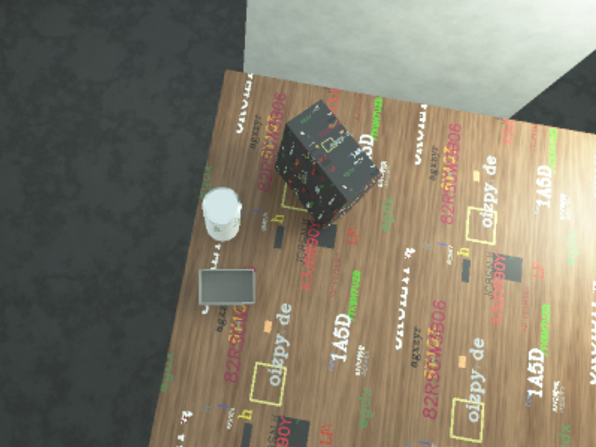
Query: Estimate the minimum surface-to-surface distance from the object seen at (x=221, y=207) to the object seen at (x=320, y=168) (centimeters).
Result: 9.9
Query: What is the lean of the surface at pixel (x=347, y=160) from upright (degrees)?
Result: 90
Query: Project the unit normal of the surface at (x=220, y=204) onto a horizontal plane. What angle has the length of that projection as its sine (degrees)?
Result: 0
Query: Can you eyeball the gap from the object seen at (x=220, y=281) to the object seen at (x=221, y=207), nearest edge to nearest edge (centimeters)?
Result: 4.8
